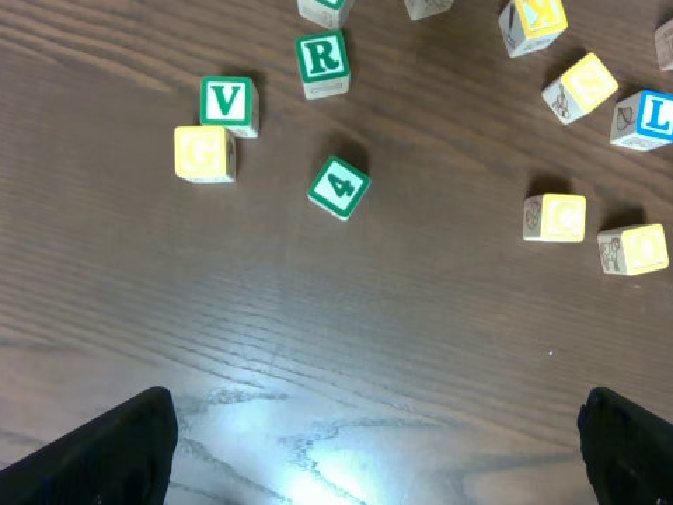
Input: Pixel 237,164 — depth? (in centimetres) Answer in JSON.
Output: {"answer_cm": 31.3}
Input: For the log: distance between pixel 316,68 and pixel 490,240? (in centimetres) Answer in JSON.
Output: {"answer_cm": 16.3}
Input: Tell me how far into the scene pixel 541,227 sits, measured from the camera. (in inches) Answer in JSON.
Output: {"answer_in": 11.2}
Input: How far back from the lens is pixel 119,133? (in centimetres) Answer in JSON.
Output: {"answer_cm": 31.3}
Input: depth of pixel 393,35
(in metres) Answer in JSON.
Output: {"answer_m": 0.312}
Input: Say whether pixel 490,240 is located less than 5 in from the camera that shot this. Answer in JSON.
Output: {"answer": false}
